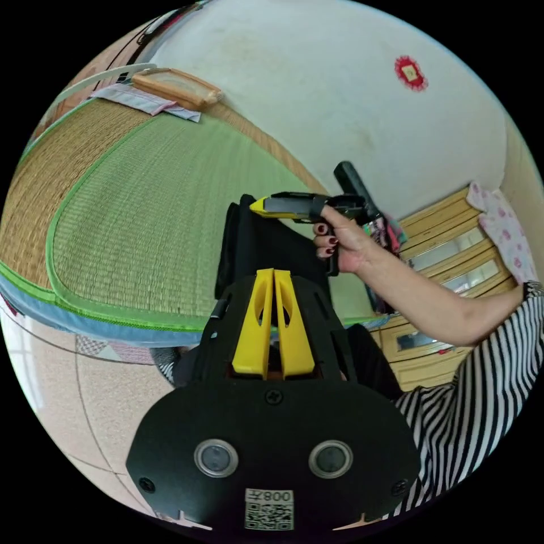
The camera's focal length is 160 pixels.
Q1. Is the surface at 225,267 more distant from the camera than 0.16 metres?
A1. Yes

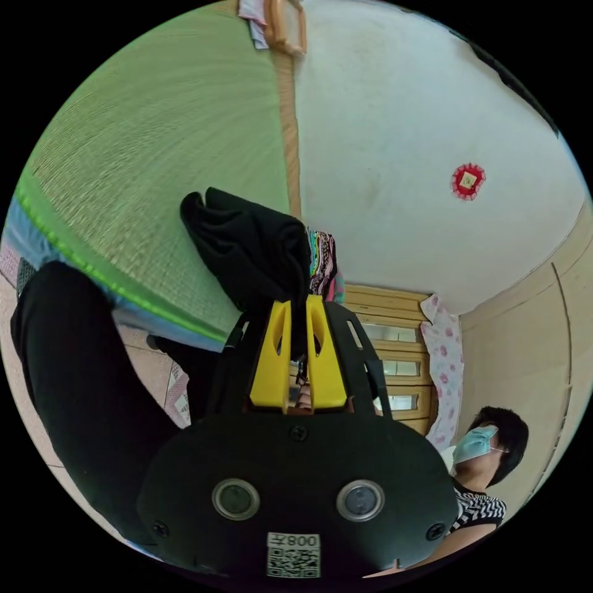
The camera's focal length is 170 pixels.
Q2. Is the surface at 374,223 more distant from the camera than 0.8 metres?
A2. Yes

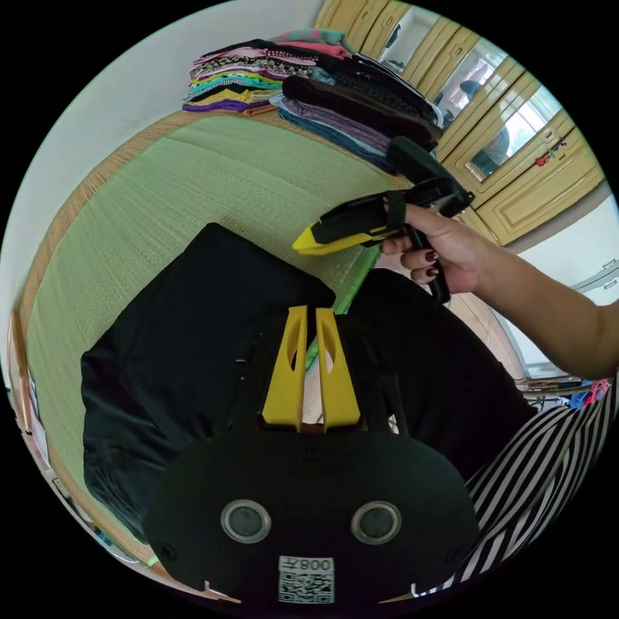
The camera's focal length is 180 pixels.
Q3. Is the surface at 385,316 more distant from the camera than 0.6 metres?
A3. No

